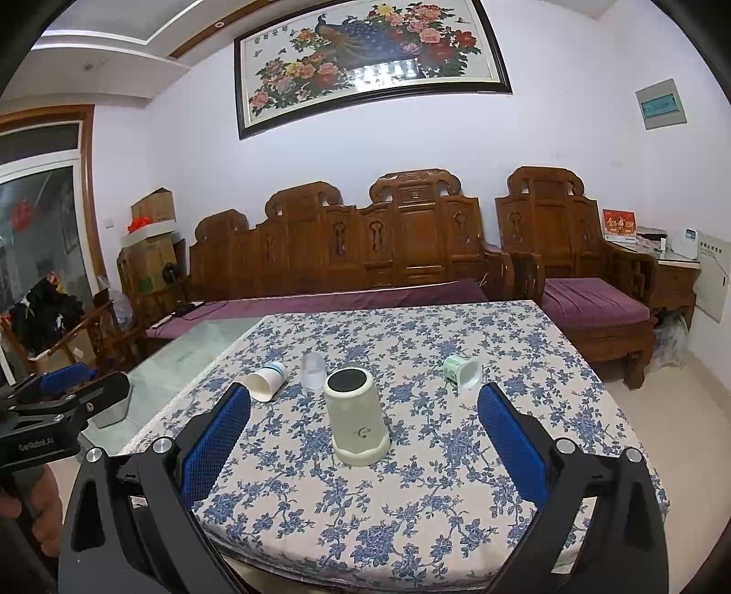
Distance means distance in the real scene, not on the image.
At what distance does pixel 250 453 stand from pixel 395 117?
1.73 m

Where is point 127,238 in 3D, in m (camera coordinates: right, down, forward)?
(-1.915, -0.568, 1.630)

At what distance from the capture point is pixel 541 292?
901mm

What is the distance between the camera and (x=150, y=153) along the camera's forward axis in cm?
179.4

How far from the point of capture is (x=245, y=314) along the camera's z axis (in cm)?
149.8

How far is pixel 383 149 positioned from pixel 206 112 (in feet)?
4.95

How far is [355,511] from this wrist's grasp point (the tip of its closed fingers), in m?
0.29

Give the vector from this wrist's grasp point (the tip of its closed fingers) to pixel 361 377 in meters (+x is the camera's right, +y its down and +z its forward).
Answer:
(-0.005, 0.057, 0.241)

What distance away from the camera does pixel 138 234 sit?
5.272ft

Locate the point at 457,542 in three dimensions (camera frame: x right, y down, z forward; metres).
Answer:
(0.109, 0.273, 0.230)

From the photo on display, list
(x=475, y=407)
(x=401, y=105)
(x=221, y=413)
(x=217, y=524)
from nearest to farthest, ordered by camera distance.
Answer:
1. (x=221, y=413)
2. (x=217, y=524)
3. (x=475, y=407)
4. (x=401, y=105)

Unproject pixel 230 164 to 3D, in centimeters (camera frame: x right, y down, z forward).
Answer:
(-97.7, -104.8, 169.6)

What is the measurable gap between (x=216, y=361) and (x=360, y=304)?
0.78 m

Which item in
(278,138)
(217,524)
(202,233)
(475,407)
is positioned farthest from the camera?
(202,233)

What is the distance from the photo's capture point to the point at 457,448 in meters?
0.38

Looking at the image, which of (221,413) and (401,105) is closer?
(221,413)

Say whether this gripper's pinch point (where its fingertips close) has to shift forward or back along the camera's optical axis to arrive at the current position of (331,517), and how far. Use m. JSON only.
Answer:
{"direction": "forward", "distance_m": 0.164}

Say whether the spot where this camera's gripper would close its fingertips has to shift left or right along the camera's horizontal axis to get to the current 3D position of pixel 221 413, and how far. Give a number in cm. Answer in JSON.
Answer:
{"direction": "left", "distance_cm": 5.3}

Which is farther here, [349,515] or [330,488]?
[330,488]

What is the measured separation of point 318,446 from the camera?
1.388 ft

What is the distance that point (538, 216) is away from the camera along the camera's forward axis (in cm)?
132.1

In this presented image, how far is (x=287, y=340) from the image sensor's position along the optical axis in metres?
0.84

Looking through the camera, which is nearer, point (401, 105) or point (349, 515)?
point (349, 515)

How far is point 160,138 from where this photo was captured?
172.1 cm

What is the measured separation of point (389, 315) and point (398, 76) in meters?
1.47

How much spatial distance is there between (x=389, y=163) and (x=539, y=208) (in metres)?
0.92

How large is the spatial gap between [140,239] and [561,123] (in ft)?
9.95
